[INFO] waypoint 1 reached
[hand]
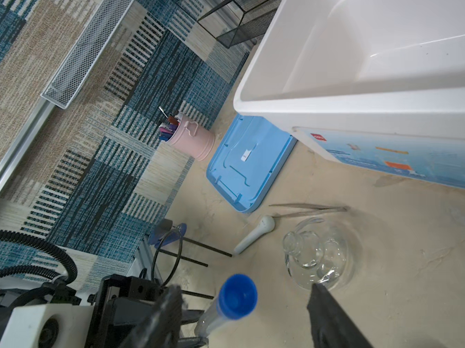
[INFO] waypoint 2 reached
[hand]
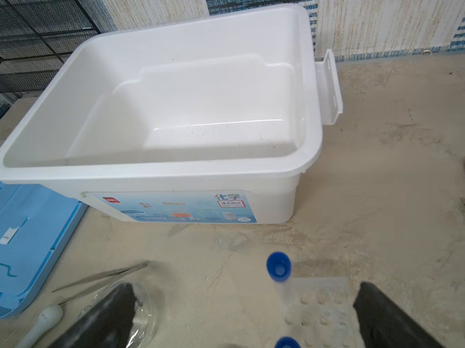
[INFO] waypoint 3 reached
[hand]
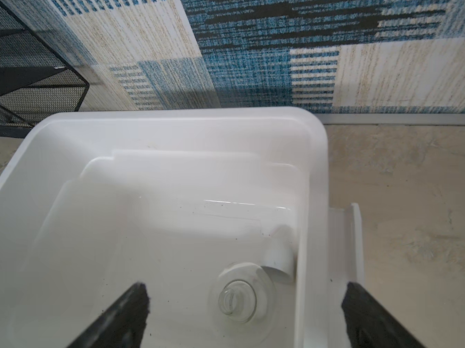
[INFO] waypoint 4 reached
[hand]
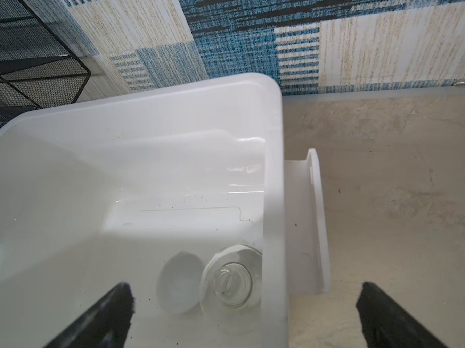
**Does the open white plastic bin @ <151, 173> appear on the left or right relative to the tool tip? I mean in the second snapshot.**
left

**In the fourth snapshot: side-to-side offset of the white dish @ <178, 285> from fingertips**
left: 3.1 in

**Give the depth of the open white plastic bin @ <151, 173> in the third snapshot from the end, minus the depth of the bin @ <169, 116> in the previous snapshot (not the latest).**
-1.6 in

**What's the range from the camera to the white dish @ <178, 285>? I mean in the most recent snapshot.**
11.1 in

